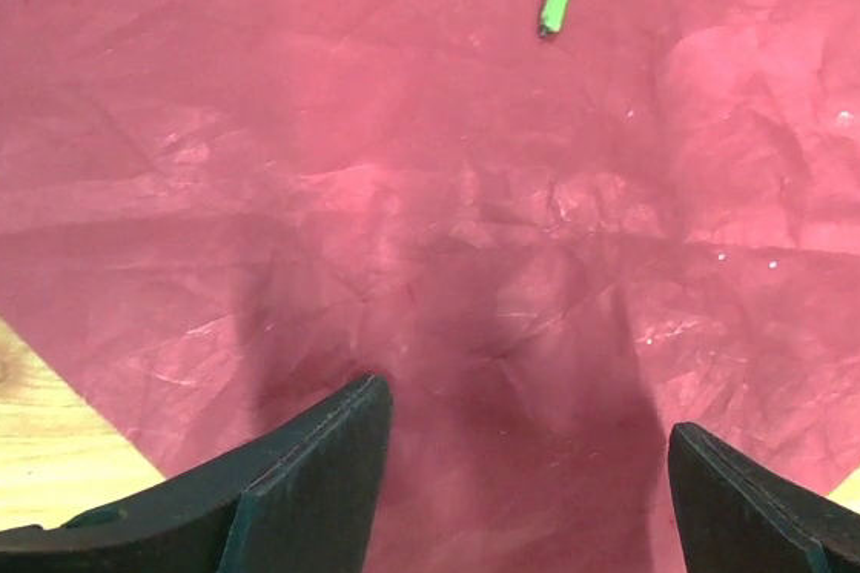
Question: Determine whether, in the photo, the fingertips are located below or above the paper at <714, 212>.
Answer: The fingertips appear below the paper at <714, 212> in the photo.

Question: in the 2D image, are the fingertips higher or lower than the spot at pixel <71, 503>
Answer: In the 2D image, the fingertips appear higher than the spot at pixel <71, 503>.

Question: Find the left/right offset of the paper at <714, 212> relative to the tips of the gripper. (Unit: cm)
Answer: Should be 4.7 cm right.

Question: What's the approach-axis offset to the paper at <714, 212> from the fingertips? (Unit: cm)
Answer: Approx. 4.8 cm.

